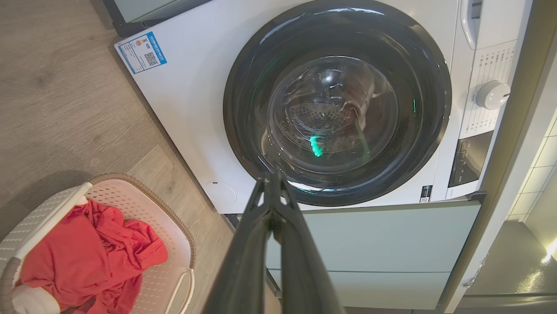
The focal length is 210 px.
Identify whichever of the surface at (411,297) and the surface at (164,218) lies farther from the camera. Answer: The surface at (411,297), it's more distant.
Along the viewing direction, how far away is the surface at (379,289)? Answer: About 99.4 centimetres.
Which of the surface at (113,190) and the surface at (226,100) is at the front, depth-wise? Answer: The surface at (113,190) is closer to the camera.
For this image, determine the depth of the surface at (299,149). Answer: The depth is 56.6 centimetres.
